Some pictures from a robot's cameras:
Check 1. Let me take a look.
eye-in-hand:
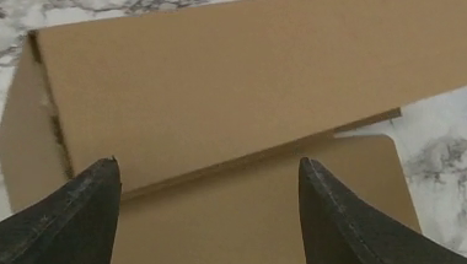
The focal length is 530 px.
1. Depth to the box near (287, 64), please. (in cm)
That's 21.1 cm.
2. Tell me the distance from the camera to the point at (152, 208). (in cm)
Roughly 36.6 cm from the viewpoint.
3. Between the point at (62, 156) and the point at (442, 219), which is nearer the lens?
The point at (62, 156) is nearer the lens.
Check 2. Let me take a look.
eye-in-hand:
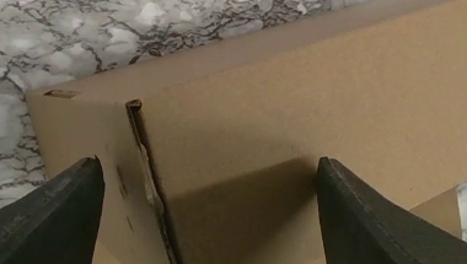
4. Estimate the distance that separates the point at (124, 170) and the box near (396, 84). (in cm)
approx 8.5 cm
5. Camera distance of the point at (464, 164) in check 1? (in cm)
The point at (464, 164) in check 1 sits about 52.2 cm away.
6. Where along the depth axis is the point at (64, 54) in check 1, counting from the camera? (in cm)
Roughly 17.5 cm from the viewpoint.
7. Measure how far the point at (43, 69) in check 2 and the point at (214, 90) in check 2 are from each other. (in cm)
Best guess: 18.3 cm.
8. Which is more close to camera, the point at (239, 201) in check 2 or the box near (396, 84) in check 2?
The point at (239, 201) in check 2 sits closer.
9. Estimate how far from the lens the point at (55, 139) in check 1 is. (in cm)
Somewhere near 17.1 cm.
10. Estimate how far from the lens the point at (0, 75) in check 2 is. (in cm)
Somewhere near 27.5 cm.
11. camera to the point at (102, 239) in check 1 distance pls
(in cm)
The camera is 12.9 cm from the point at (102, 239) in check 1.
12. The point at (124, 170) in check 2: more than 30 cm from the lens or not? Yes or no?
no
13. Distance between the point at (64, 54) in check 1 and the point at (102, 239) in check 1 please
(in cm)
Around 7.3 cm, point to point.
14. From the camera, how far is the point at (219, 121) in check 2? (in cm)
Roughly 13.4 cm from the viewpoint.
